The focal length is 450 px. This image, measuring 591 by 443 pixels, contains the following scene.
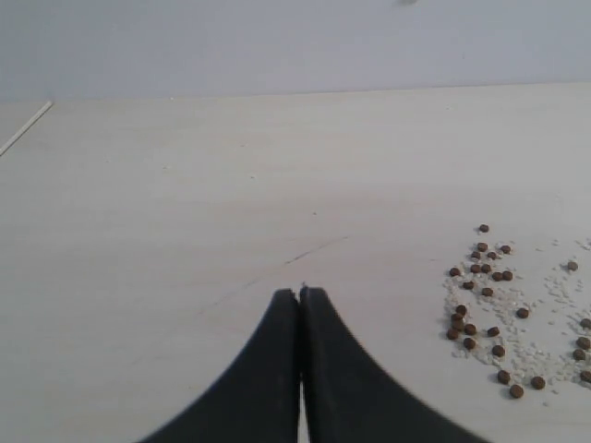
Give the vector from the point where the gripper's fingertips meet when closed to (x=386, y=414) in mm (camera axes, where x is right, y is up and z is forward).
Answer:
(11, 2, -56)

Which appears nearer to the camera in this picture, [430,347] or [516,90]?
[430,347]

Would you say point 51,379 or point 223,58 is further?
point 223,58

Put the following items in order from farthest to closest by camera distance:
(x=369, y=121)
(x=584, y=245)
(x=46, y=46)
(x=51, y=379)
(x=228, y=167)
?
(x=46, y=46)
(x=369, y=121)
(x=228, y=167)
(x=584, y=245)
(x=51, y=379)

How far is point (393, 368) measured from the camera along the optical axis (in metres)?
0.298

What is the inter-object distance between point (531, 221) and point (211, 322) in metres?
0.294

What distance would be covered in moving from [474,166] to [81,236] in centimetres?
40.3

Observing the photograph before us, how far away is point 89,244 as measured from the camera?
1.367 ft

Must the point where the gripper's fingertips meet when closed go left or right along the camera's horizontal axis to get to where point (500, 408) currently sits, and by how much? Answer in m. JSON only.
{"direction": "right", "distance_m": 0.122}

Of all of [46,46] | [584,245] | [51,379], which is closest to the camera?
[51,379]

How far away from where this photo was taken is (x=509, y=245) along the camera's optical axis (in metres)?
0.388

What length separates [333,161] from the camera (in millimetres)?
516

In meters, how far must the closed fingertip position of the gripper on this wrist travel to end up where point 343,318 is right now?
0.223

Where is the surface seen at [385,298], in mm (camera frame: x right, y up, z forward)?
(70, -75, 347)

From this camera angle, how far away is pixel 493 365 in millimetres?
297

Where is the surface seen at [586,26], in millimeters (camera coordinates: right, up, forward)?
(395, 236, 618)

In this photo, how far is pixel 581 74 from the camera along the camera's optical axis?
2.171 ft

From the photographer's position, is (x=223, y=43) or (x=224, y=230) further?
(x=223, y=43)

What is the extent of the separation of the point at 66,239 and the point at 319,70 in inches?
16.04

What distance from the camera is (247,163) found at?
51.9cm

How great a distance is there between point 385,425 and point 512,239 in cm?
37.7

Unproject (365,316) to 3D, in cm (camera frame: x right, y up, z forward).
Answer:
(5.2, -8.5, 33.4)

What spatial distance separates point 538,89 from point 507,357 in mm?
480

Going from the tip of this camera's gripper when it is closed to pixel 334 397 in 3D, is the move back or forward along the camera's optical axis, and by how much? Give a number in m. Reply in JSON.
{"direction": "back", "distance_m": 0.050}

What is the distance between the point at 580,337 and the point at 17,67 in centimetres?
73.9

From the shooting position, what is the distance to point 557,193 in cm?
44.6

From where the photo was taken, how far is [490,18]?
0.614 m
